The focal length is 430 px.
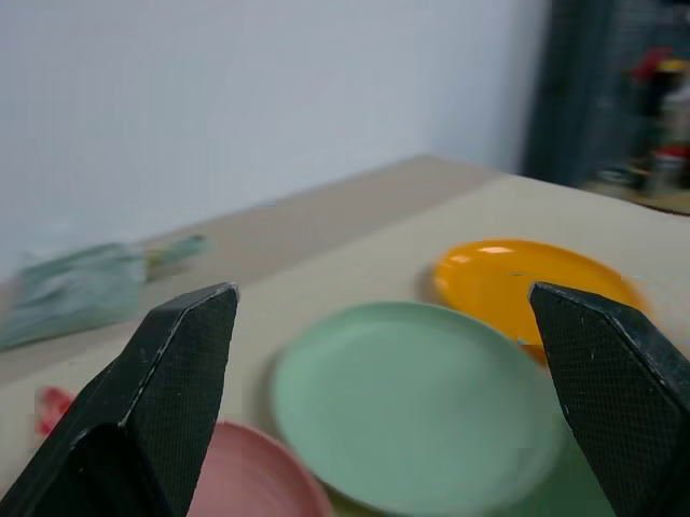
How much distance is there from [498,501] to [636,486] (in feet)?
0.670

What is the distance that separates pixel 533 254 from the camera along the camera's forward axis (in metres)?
0.490

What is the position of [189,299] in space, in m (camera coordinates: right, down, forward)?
(-0.030, 0.008, 0.081)

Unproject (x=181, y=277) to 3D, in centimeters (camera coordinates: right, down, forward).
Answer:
(-17.7, 1.8, 45.7)

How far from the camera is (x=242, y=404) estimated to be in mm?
298

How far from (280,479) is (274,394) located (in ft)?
0.211

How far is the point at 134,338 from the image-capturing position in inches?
2.74

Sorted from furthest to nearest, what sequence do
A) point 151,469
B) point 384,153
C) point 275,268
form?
point 384,153
point 275,268
point 151,469

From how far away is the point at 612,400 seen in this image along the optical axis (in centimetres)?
7.1

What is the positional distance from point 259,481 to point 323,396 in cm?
7.6

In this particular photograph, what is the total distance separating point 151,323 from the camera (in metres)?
0.073

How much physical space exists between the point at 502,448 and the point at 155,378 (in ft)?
0.852

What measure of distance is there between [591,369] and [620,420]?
0.010 metres

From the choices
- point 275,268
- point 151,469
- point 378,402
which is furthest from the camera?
point 275,268

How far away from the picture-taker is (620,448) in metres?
0.069

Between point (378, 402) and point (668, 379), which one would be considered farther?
point (378, 402)

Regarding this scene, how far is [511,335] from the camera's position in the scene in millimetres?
367

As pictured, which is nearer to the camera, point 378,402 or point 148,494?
point 148,494

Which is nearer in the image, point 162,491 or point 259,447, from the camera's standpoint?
point 162,491

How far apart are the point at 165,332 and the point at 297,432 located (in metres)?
0.227

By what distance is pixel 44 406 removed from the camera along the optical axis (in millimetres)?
294

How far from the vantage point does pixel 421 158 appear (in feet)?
2.839

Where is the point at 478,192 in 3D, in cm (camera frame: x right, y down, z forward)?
(22.7, -11.8, 73.0)
